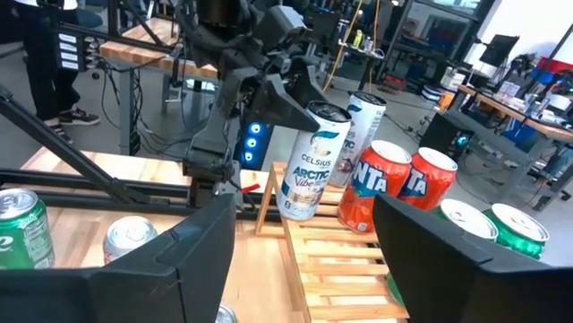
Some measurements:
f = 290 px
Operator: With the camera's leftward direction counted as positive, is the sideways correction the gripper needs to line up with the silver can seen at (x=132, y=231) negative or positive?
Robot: positive
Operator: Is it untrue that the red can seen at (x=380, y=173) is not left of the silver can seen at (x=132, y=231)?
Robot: no
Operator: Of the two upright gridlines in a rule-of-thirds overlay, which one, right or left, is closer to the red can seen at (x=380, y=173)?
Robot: right
